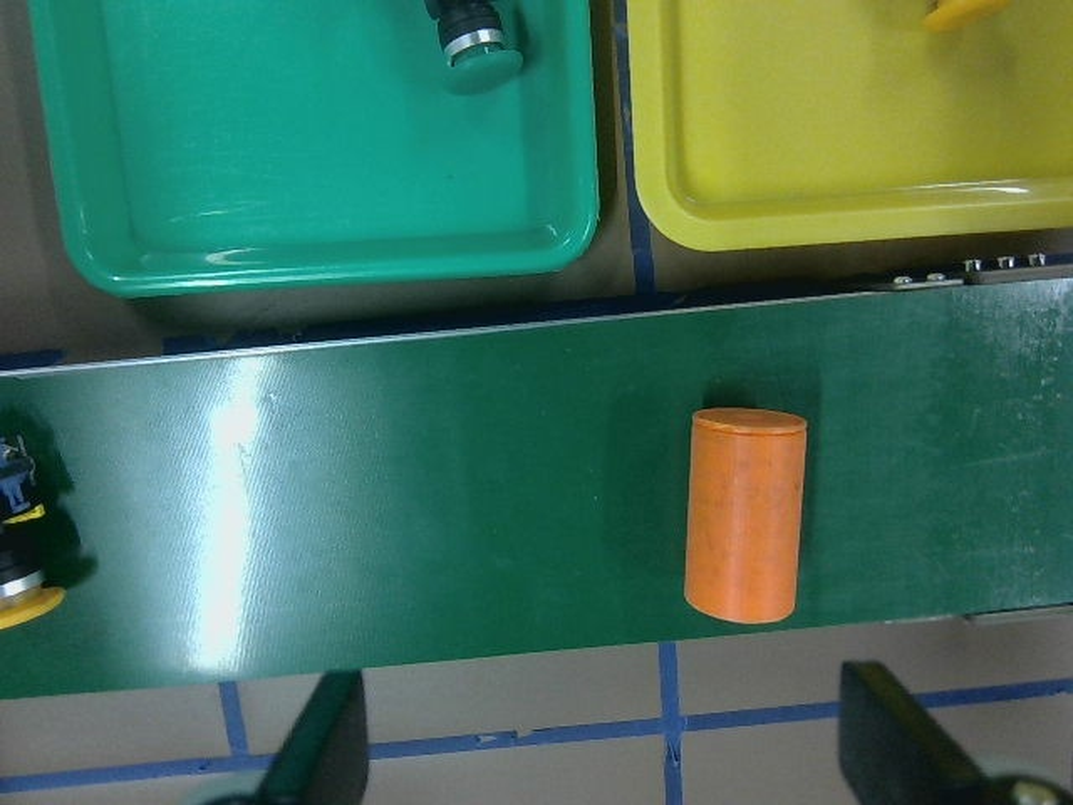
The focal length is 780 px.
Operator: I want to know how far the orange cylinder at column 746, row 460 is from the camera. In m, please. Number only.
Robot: 0.311
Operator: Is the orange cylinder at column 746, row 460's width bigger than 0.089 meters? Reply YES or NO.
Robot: NO.
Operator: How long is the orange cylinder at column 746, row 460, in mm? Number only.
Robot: 87
